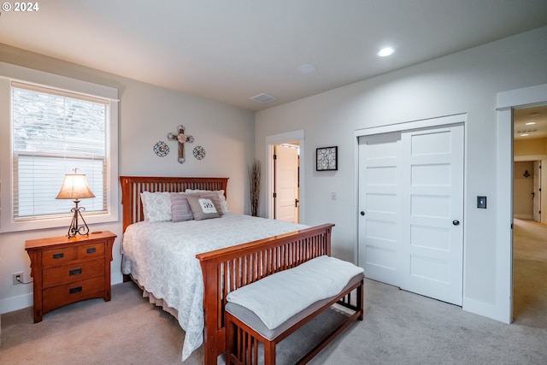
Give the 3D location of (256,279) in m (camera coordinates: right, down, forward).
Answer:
(-0.14, 0.80, 1.98)

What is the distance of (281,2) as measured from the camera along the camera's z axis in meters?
1.84

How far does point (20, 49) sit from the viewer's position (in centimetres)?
251

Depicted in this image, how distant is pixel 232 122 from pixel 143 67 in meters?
1.79

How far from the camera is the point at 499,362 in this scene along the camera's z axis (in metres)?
1.75

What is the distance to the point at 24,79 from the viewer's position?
8.21 feet

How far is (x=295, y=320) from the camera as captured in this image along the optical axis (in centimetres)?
156

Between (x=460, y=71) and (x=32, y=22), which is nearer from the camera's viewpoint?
(x=32, y=22)

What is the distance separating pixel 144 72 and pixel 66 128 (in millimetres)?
1118

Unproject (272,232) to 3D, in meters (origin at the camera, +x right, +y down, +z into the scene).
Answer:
(-0.01, 0.51, 2.46)

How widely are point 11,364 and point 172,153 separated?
2644 millimetres

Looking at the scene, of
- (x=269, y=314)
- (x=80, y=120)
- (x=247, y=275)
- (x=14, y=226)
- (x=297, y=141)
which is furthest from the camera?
(x=297, y=141)

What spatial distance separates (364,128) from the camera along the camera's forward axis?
328 centimetres

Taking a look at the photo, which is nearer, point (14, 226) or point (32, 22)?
point (32, 22)

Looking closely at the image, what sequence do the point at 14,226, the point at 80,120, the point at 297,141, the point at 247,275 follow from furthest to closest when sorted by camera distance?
the point at 297,141
the point at 80,120
the point at 14,226
the point at 247,275

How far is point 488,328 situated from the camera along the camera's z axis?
7.11ft

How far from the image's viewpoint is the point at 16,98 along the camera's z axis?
2.52m

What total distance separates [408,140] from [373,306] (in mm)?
1947

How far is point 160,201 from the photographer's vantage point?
3.14 metres

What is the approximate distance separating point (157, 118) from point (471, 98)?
12.7ft

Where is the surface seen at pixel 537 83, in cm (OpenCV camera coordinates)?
(234, -88, 215)

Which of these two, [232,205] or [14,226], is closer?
[14,226]

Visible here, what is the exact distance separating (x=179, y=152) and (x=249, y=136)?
1500 millimetres
